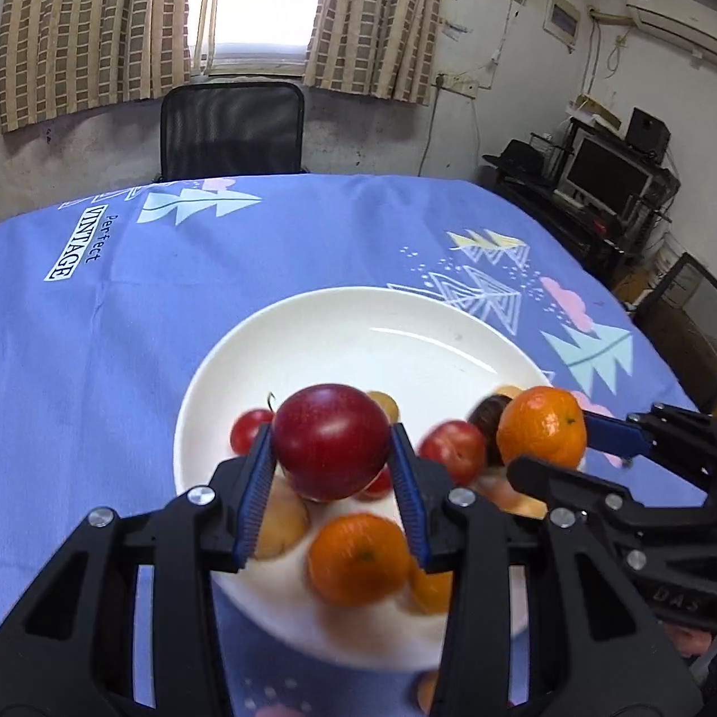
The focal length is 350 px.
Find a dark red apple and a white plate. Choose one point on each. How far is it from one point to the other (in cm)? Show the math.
Dark red apple: pixel (331, 439), depth ≈ 9.7 cm
White plate: pixel (359, 329), depth ≈ 26.0 cm
Difference in the image plane ≈ 4.4 cm
Depth difference = 26.0 - 9.7 = 16.3 cm
Straight-line distance = √(difference in the image plane² + depth difference²) = √(4.4² + 16.3²) = 16.9 cm
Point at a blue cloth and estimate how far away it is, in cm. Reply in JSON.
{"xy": [49, 352], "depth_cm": 21.1}
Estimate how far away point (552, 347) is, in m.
0.305
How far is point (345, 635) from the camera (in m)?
0.113
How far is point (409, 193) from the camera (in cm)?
48.7
